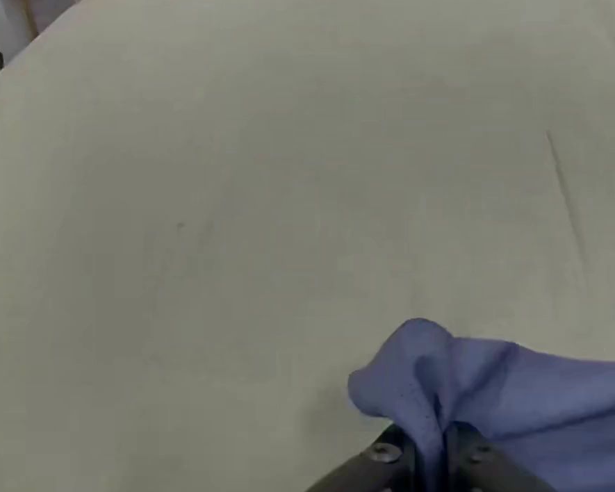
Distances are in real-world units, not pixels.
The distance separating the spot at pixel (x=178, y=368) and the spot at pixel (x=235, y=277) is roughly 5 cm.
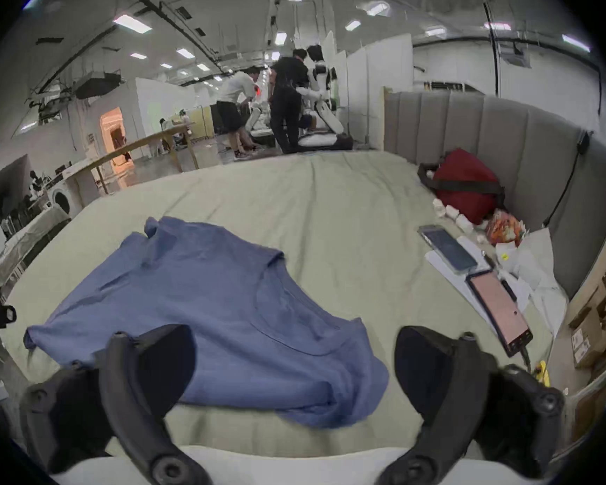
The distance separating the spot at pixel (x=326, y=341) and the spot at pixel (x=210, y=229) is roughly 31 cm.
